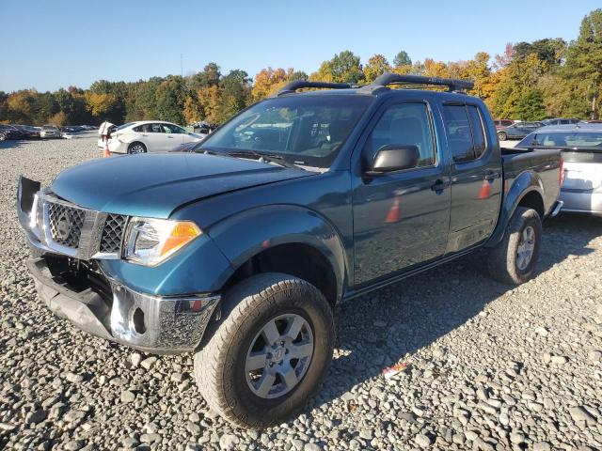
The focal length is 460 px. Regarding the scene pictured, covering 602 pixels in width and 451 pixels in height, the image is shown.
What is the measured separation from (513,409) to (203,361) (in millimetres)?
1923

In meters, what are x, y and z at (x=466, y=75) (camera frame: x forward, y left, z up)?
(68.44, -24.74, 22.49)

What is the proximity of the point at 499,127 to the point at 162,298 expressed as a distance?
122ft

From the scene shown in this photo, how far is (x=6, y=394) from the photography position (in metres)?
2.78

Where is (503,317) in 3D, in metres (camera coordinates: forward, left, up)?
(4.11, -1.83, -0.83)

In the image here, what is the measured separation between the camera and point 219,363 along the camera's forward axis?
2.27 metres

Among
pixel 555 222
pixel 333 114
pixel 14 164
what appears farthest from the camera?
pixel 14 164

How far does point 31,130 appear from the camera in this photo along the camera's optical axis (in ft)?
153

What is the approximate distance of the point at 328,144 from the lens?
3.11m

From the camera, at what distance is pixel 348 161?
2945mm

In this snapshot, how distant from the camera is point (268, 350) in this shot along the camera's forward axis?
2.50m

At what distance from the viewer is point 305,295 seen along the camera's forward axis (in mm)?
2531

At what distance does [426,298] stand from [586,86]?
198 ft

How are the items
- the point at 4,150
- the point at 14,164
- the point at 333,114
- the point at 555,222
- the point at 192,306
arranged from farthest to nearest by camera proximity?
the point at 4,150, the point at 14,164, the point at 555,222, the point at 333,114, the point at 192,306

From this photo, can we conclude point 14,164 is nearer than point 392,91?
No

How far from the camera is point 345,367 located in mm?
3244

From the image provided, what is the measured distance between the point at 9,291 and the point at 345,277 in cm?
333

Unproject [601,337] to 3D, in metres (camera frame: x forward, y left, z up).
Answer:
(3.76, -2.48, -0.93)

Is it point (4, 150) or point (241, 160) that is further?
point (4, 150)

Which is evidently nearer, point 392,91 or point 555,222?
point 392,91

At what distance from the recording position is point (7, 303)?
4039 mm

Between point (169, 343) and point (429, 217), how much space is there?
217 centimetres

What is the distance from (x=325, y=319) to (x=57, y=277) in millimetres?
1576
